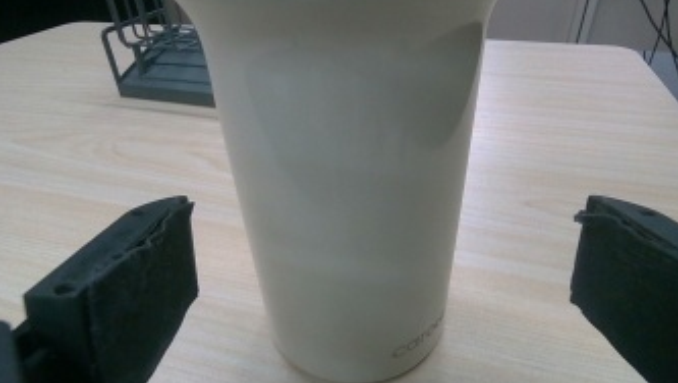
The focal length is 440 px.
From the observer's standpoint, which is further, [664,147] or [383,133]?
[664,147]

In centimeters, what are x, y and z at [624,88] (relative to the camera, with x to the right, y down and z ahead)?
(26.1, -9.4, 40.0)

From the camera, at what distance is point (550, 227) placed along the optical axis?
0.237 m

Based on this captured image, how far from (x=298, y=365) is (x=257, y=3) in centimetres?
13.9

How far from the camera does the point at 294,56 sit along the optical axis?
95 mm

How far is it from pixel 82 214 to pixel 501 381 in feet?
0.834

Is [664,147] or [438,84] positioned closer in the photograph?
[438,84]

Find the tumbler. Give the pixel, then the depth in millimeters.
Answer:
(353, 155), 111 millimeters

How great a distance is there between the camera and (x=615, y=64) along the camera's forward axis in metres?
0.458

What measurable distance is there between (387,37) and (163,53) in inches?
16.06

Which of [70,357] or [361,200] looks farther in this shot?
[361,200]

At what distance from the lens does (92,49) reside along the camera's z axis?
1.858 feet

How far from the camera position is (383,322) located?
0.150m

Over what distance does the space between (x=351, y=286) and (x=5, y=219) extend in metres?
0.259

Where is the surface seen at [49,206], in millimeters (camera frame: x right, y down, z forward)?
(-188, 10, 286)

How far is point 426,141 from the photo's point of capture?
114 mm

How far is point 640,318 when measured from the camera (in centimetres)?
7.7

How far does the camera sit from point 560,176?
0.277 meters
